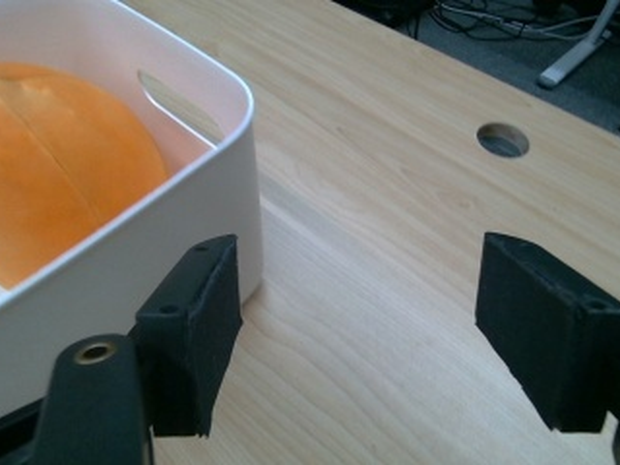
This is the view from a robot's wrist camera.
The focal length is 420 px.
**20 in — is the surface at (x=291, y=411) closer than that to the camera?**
Yes

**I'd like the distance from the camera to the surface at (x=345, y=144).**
Around 38.2 cm.

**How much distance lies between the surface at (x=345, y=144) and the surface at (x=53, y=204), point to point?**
That's roughly 25.2 cm.

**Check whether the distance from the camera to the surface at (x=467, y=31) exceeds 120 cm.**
Yes

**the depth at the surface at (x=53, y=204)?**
Its depth is about 19.0 cm.

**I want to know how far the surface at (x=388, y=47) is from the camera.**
About 47.5 cm from the camera.

